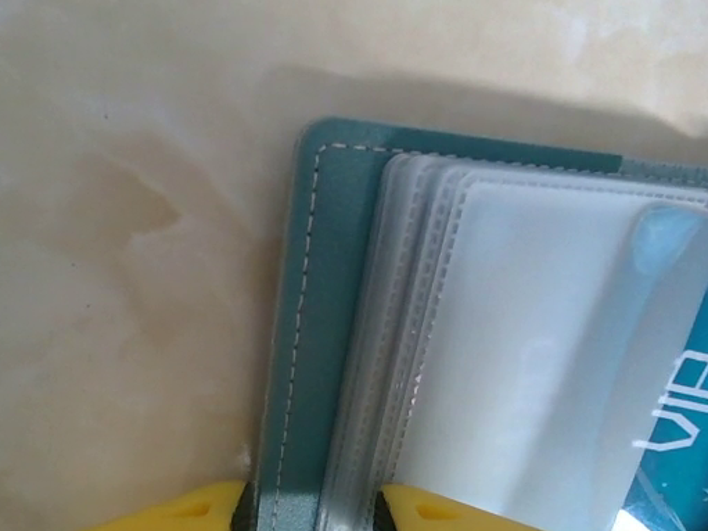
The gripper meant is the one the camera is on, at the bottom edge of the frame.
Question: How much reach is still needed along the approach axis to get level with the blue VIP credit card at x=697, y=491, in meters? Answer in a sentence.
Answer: To be level with the blue VIP credit card at x=697, y=491, the gripper must still advance 0.016 metres.

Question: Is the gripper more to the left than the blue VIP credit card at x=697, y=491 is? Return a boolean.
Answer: true

